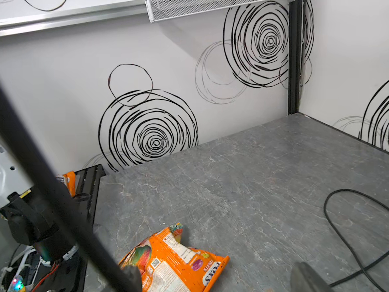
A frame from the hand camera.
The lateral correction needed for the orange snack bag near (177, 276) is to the left.
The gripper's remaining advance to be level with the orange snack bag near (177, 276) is 6 in.
